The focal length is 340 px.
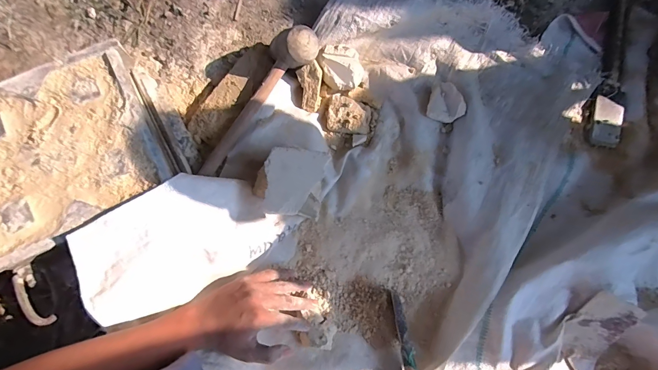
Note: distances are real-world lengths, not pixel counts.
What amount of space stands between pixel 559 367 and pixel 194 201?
0.58 metres

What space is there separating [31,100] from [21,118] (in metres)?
0.03

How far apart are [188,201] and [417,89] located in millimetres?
422

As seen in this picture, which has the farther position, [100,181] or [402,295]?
[402,295]

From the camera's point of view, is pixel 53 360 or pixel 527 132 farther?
pixel 527 132

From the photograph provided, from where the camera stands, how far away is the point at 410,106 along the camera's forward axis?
0.59m

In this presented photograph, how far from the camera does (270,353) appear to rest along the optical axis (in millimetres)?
425

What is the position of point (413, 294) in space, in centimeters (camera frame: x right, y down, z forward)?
(13.3, 17.3, 53.0)

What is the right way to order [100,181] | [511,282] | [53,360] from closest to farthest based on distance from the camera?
1. [53,360]
2. [100,181]
3. [511,282]

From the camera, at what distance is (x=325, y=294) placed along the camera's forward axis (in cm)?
51.7

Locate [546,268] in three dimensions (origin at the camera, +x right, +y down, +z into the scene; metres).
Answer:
(0.318, 0.122, 0.491)

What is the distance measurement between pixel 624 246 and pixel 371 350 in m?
0.39

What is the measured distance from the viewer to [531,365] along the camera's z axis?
18.99 inches

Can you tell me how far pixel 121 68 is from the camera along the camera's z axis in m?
0.45

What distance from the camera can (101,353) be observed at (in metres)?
0.33

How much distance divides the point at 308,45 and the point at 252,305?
0.39 meters

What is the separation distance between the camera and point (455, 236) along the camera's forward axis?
0.54 metres

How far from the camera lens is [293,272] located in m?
0.52

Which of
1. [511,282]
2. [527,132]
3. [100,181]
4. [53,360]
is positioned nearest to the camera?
[53,360]

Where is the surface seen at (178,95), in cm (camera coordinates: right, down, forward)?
(-26.0, -15.6, 58.1)

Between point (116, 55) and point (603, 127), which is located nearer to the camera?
point (116, 55)

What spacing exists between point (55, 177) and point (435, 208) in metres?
0.54

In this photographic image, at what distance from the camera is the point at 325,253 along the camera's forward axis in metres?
0.53
